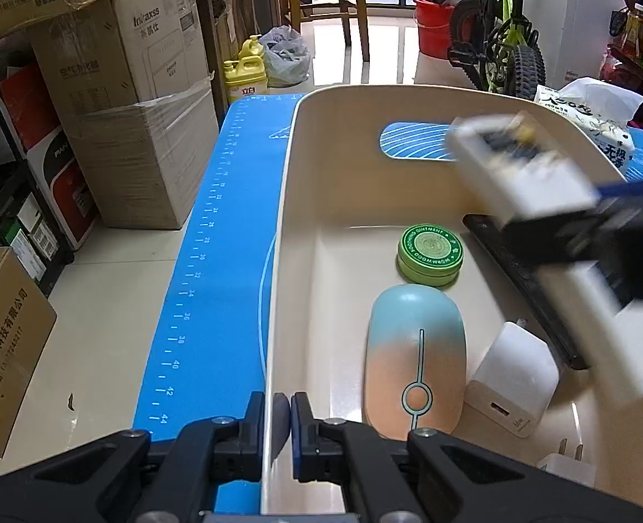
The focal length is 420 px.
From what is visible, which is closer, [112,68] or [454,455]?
[454,455]

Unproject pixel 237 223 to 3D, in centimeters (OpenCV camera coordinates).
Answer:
(-7.0, -3.2, 34.3)

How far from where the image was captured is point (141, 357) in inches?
30.51

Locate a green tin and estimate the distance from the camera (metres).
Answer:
(429, 253), 0.292 metres

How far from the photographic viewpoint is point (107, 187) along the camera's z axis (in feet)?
3.12

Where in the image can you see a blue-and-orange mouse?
[417,356]

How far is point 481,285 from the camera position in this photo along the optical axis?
0.29 m

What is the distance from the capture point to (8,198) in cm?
72.8

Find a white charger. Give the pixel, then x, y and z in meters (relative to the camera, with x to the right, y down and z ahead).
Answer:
[511, 378], at (0.105, 0.061, 0.202)

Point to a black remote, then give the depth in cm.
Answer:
(525, 284), 26.3 cm

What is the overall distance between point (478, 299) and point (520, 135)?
5.57 inches

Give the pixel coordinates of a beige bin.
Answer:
[281, 250]

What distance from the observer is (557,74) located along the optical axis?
1.22 m

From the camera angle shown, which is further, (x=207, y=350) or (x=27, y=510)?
(x=207, y=350)

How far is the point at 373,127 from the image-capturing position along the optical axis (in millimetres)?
286

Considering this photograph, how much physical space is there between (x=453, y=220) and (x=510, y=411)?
6.87 inches

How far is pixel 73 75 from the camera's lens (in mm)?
712

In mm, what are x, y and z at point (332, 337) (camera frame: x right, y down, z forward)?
(7, 48, 260)

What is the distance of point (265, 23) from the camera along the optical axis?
73.77 inches

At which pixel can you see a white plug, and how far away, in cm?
(567, 462), 18.2 cm

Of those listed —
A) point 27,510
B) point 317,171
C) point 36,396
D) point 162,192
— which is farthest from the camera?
point 162,192

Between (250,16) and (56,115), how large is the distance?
3.734 feet

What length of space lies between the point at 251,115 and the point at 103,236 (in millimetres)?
764
